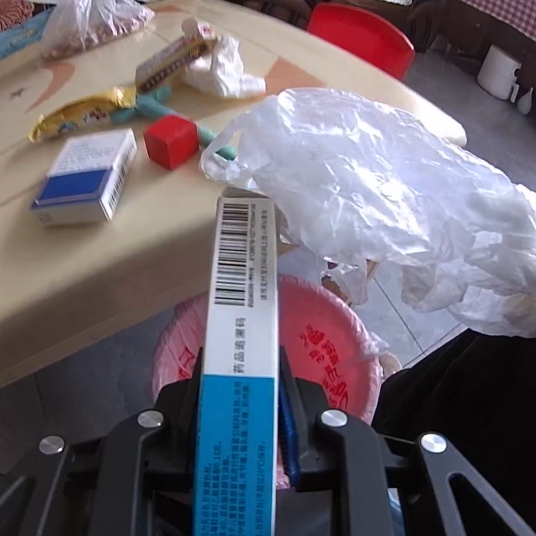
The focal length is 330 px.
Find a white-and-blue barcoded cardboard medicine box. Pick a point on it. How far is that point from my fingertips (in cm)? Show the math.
Where the fingertips would meet: pixel (243, 363), depth ≈ 13.1 cm
White-and-blue barcoded cardboard medicine box: pixel (241, 362), depth ≈ 7.8 cm
Ahead = object depth − fingertip depth = 7.8 − 13.1 = -5.3 cm
Right of the fingertips ≈ 0.0 cm
Down from the fingertips ≈ -1.4 cm
Total distance = √(ahead² + right² + down²) = √((-5.3)² + 0.0² + (-1.4)²) = 5.5 cm
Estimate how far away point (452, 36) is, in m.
1.402
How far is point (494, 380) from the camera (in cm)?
21.6
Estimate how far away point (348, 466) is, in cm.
6.1
